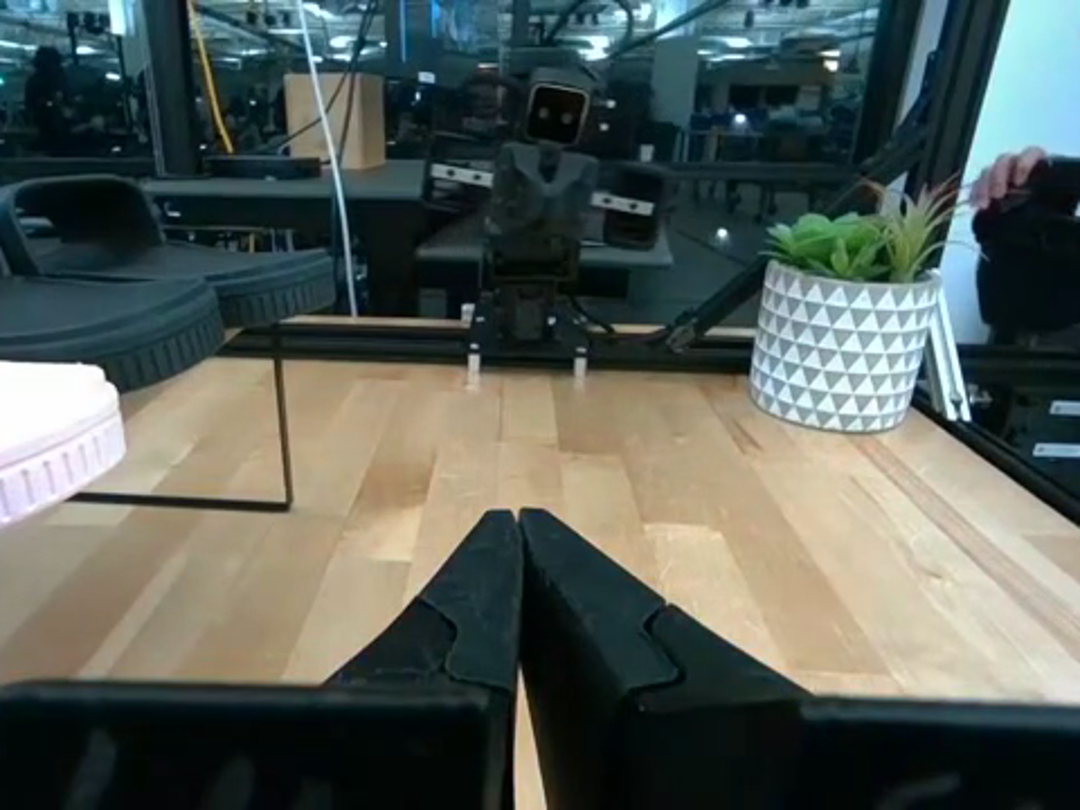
So how long's the potted plant?
(A) 7.3 inches
(B) 4.9 inches
(C) 3.3 inches
(D) 2.2 inches
(A)

Determine whether the potted plant or the black slide at (106, 246) is closer to the camera.
(A) the black slide
(B) the potted plant
(A)

